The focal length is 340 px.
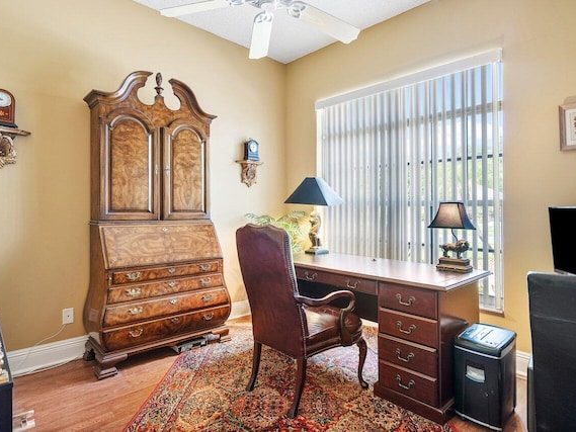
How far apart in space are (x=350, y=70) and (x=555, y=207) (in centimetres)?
242

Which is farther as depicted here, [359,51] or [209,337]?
[359,51]

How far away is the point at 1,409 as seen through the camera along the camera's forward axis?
1.30 metres

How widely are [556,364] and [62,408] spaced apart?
102 inches

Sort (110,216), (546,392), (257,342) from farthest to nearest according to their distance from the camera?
(110,216) > (257,342) > (546,392)

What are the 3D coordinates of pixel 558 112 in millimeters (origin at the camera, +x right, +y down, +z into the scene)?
(1871, -715, 2318)

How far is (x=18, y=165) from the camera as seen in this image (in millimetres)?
2566

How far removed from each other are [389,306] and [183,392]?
57.1 inches

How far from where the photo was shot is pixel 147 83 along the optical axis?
321cm

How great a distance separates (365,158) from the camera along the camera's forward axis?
358 centimetres

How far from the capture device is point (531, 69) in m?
2.44

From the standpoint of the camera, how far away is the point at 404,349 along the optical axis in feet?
6.63

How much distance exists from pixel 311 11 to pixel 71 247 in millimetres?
2541

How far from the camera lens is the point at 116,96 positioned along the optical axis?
2685mm

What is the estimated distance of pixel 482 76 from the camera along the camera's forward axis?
8.86 ft

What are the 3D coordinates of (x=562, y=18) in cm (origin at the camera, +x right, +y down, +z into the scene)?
(188, -135, 230)

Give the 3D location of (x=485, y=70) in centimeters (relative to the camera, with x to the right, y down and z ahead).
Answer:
(158, -116, 269)

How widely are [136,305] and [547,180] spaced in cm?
313

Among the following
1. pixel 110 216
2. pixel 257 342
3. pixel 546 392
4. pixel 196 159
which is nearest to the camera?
pixel 546 392

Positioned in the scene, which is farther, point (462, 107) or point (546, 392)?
point (462, 107)

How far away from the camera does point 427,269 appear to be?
2.38 m

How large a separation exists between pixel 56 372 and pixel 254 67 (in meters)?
3.59

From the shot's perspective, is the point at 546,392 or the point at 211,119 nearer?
the point at 546,392
